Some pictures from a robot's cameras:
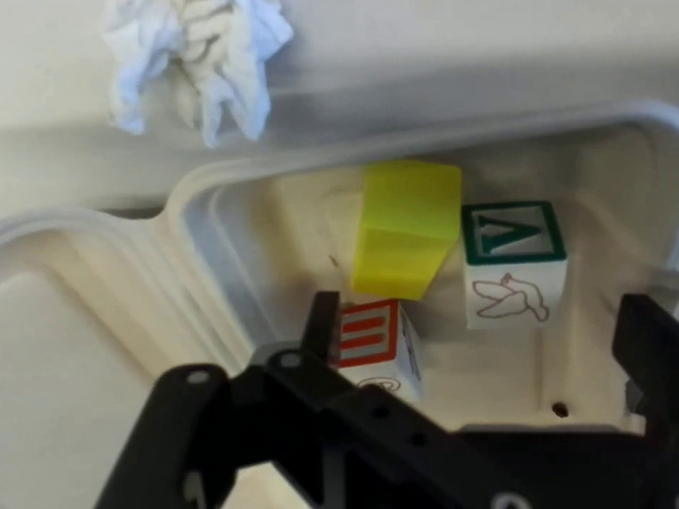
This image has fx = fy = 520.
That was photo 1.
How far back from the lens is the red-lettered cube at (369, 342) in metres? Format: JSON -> {"result_m": 0.20}
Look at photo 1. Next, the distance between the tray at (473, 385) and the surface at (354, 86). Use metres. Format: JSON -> {"result_m": 0.16}
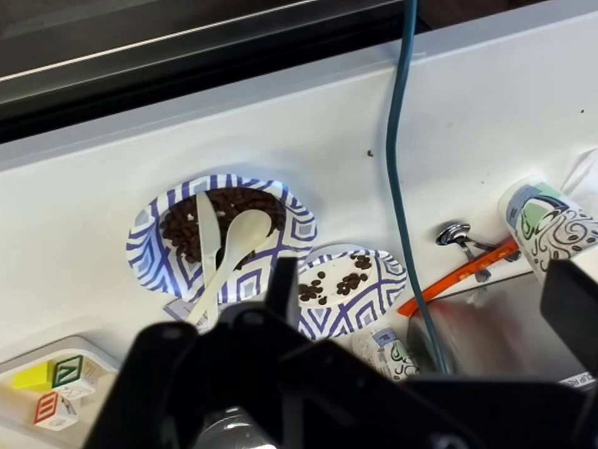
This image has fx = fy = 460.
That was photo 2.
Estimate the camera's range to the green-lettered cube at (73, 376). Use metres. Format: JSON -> {"result_m": 0.48}
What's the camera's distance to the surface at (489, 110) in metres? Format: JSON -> {"result_m": 0.39}
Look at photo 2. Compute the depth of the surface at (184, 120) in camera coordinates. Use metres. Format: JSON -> {"result_m": 0.34}
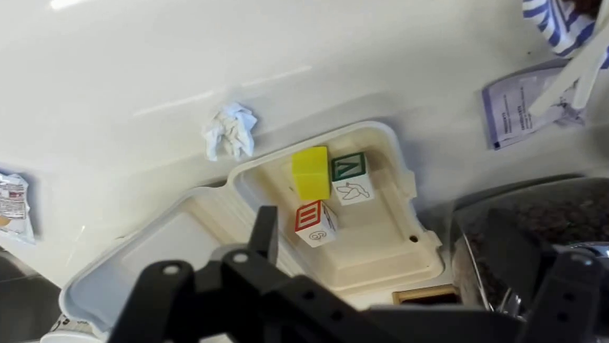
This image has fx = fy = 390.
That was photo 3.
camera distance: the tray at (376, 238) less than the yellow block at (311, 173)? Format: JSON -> {"result": false}
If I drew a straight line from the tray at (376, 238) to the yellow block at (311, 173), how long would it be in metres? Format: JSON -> {"result_m": 0.13}
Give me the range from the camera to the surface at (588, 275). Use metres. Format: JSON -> {"result_m": 0.11}
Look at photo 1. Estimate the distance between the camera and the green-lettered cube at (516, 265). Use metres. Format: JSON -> {"result_m": 0.16}
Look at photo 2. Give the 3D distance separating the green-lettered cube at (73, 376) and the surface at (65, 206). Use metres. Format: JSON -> {"result_m": 0.21}
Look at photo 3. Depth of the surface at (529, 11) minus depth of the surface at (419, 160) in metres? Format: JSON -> {"result_m": -0.12}
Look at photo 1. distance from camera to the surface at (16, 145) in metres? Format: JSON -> {"result_m": 0.18}
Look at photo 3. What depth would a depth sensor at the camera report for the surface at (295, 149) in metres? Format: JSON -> {"result_m": 0.30}
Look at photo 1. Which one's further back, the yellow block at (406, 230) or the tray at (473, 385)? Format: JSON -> {"result": "tray"}
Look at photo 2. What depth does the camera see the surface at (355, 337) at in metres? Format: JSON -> {"result_m": 0.58}
